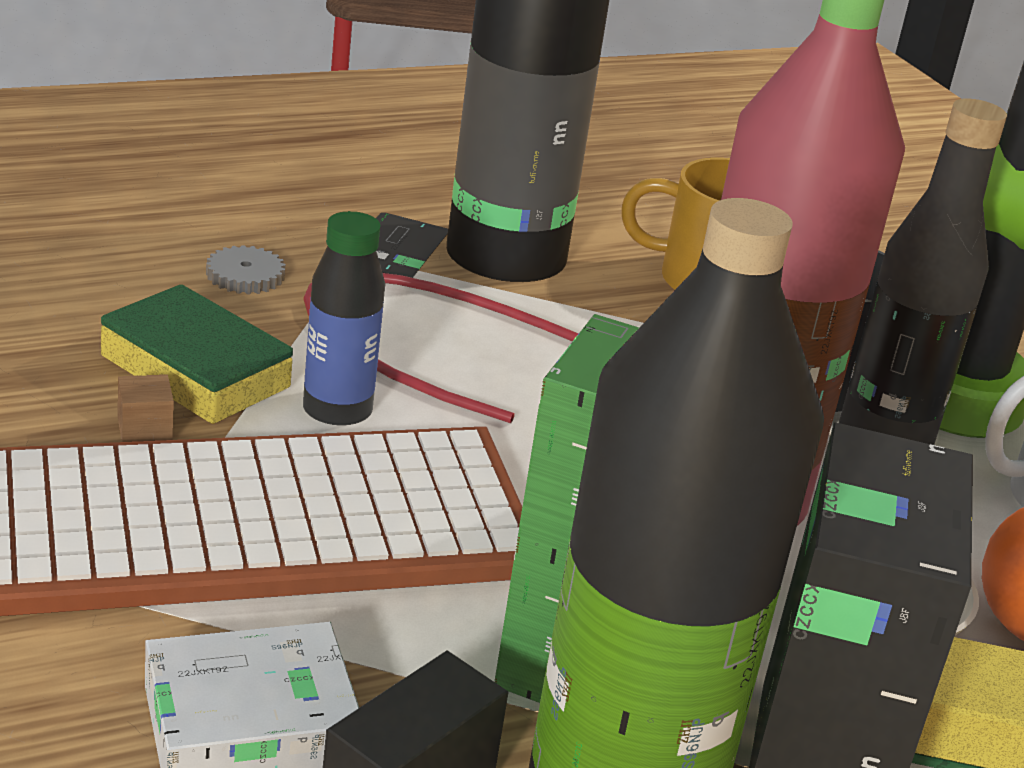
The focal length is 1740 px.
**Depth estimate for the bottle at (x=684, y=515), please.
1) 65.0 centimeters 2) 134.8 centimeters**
1)

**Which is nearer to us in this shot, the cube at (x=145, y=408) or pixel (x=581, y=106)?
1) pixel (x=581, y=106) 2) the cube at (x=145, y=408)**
2)

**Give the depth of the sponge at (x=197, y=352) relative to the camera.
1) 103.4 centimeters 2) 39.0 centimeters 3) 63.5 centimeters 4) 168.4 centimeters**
1)

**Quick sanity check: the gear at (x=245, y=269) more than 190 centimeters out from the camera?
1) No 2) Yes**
1)

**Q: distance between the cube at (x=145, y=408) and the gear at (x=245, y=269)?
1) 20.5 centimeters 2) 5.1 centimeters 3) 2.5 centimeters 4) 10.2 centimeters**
1)

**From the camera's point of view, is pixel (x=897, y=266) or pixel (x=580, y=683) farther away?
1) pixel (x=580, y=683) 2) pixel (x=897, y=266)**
2)

